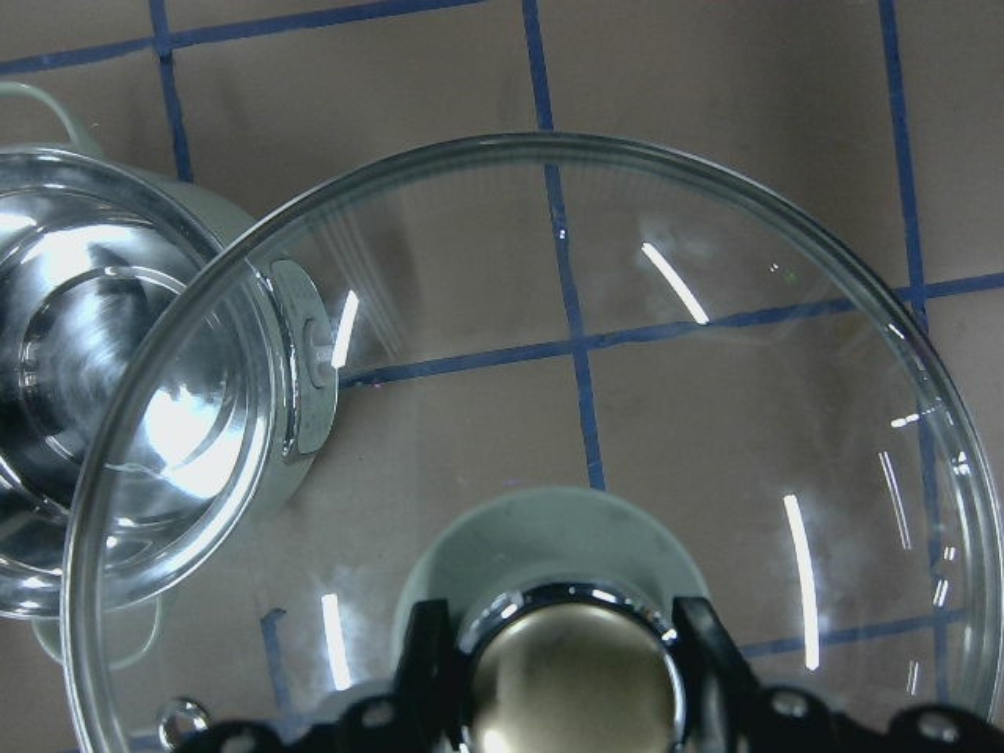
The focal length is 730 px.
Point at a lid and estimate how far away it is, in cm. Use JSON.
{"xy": [570, 312], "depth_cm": 48.1}
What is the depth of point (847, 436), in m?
0.446
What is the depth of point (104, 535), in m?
0.189
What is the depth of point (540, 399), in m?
0.497
